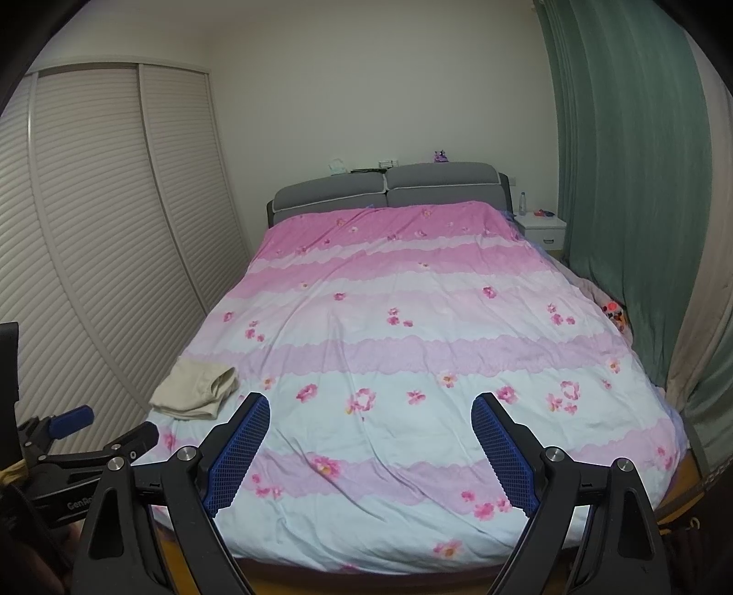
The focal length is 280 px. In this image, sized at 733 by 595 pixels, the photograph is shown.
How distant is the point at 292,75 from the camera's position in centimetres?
165.6

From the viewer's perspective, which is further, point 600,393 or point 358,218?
point 358,218

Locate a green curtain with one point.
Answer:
(628,192)

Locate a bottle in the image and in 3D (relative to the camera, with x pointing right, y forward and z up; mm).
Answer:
(521, 202), at (1365, 2112, 977)

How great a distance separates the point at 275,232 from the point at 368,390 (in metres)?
1.374

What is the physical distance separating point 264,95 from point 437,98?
4.722 feet

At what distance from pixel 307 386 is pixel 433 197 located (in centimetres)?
167.4

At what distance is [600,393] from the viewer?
1.873 ft

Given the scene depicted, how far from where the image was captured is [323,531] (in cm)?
45.3

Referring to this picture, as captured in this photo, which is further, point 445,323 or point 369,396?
point 445,323

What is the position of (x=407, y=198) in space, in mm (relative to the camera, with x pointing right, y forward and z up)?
(290, 1935, 832)

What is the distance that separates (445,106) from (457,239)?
4.387 feet

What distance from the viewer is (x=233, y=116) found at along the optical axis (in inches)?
72.19

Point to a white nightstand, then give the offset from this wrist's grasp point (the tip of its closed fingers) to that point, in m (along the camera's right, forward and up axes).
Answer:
(541,229), offset (1.446, 1.839, 0.731)

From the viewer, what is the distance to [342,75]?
1669 mm

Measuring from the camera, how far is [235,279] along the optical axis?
91.69 inches

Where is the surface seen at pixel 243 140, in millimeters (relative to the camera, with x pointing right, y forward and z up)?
(-1097, 1977, 1517)

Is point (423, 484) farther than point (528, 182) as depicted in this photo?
No

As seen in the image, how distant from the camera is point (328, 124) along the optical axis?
6.295ft

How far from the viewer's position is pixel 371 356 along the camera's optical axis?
33.21 inches
